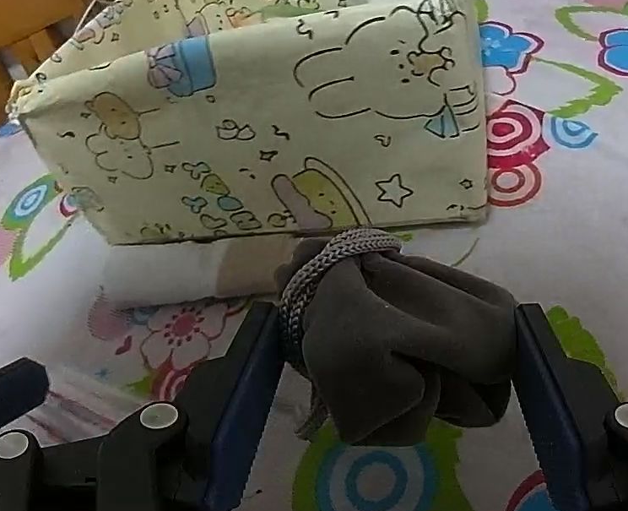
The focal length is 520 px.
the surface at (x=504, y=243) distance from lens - 19.2 centimeters
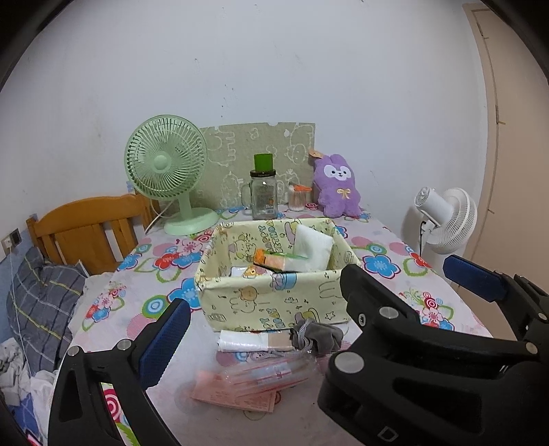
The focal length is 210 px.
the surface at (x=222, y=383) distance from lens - 18.9 centimeters
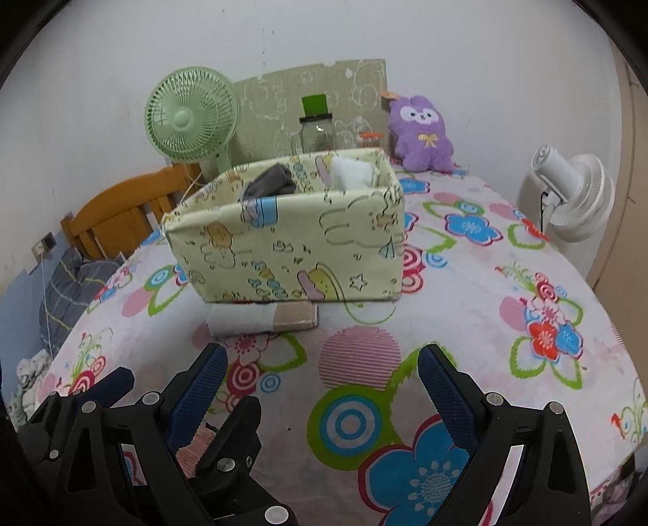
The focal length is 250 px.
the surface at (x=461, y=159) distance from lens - 56.7 centimeters
